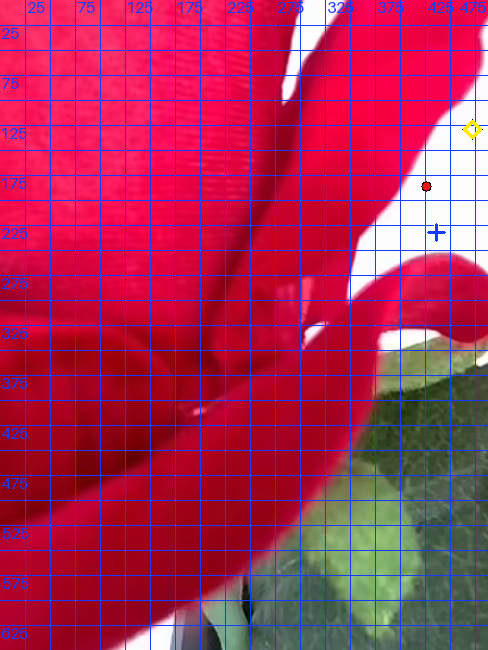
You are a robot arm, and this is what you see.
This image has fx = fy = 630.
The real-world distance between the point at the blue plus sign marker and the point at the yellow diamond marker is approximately 2.1 inches.
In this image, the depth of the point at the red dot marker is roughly 12.2 inches.
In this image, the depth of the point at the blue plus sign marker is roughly 12.4 inches.
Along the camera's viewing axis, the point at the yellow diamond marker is 12.0 inches out.
